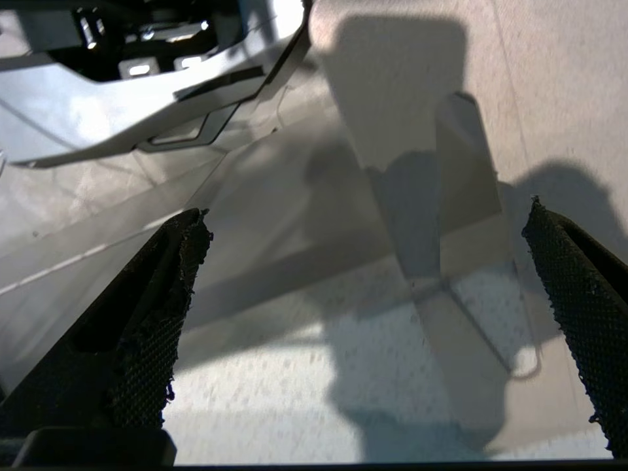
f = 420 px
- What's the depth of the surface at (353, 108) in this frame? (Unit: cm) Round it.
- 16 cm
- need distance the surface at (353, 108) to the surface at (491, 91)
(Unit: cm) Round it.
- 5 cm
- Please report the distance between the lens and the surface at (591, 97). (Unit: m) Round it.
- 0.15 m
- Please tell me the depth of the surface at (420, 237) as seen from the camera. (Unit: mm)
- 182 mm
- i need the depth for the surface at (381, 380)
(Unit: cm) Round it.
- 22 cm
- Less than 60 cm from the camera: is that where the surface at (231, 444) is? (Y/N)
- Y
